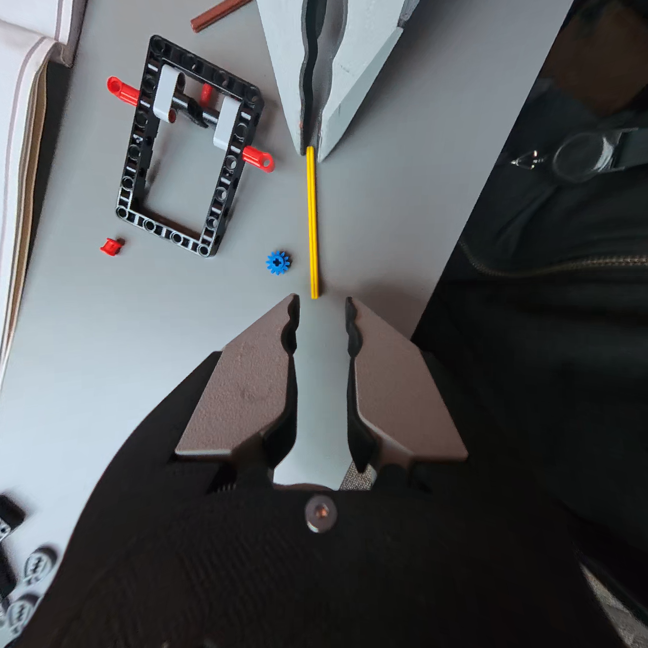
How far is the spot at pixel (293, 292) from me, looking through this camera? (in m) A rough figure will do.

0.17m

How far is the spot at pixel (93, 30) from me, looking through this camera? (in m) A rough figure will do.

0.15m

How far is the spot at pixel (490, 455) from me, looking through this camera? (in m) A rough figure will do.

0.06m

